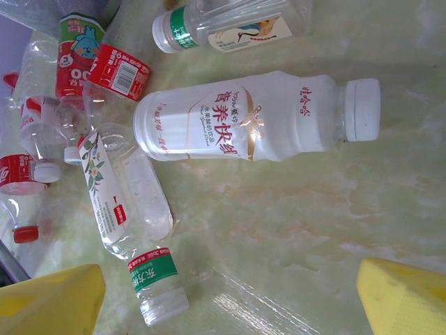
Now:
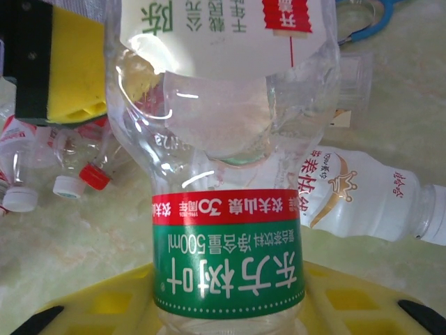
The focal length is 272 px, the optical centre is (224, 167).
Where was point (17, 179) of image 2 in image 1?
[40, 157]
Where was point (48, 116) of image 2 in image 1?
moved
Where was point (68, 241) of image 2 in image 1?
[90, 199]
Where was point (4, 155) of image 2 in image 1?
[25, 138]
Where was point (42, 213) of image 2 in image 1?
[69, 181]
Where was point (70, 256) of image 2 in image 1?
[93, 210]
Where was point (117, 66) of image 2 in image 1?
moved
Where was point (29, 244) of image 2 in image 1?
[67, 206]
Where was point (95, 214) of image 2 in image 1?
hidden
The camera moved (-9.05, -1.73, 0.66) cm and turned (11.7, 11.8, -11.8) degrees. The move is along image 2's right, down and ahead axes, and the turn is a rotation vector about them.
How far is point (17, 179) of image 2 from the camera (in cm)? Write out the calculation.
Same point in image 1: (40, 157)
Lens distortion: small
With the camera's turn undone = (40, 157) rotated by (-11.7, -11.8, 11.8) degrees = (-54, 165)
Shift in x = -54 - 17 = -71 px
Pixels from centre = -54 - 224 = -278 px
Depth = (focal length * move right - pixels from centre * move ahead) / shift = (272 * (-9.05) - (-278) * 0.66) / (-71) = (-2461.6 - (-183.48)) / (-71) = -2278.12 / (-71) = 32.1 cm
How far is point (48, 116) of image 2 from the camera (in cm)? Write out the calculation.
Same point in image 1: it moved, so can't triangulate
Estimated depth ≈ 13.2 cm
